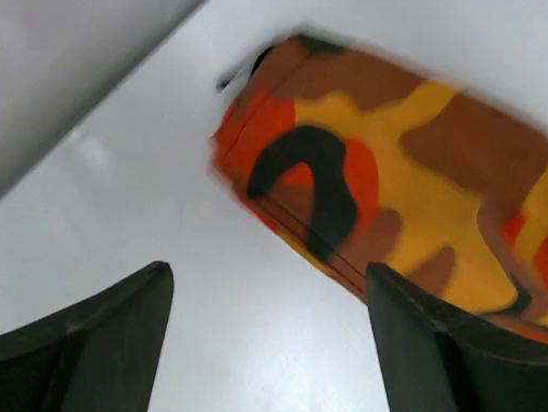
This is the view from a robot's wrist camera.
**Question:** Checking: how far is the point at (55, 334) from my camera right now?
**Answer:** Estimated at 8.3cm.

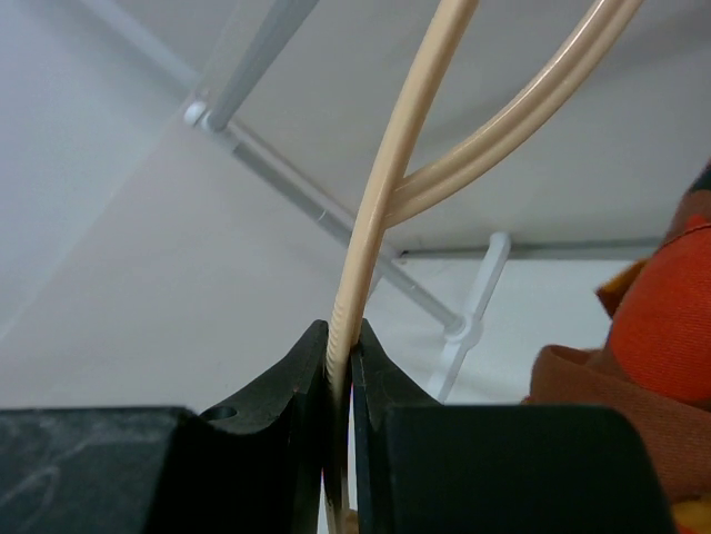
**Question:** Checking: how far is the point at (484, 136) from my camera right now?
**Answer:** Estimated at 9.3cm.

